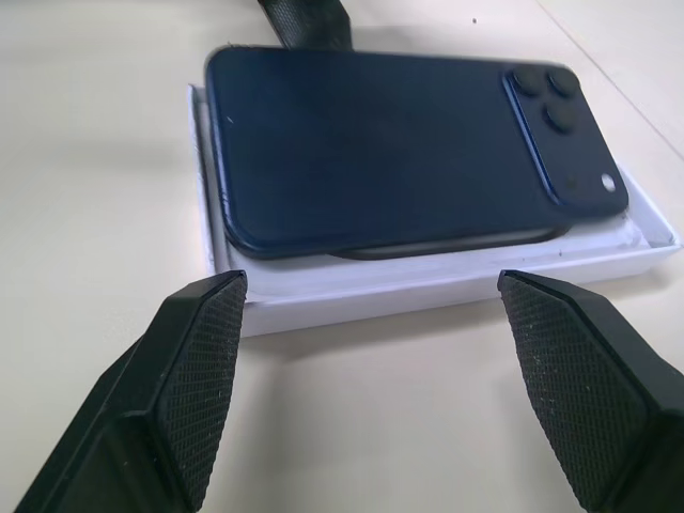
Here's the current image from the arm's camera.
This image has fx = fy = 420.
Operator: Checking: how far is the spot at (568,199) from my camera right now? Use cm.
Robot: 16.2 cm
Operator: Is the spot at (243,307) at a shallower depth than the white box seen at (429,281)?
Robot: yep
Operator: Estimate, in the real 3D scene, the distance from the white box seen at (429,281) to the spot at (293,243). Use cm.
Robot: 4.5 cm
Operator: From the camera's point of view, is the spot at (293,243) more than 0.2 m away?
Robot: nope
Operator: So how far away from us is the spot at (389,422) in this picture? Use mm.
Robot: 128 mm
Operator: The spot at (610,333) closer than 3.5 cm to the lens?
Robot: nope
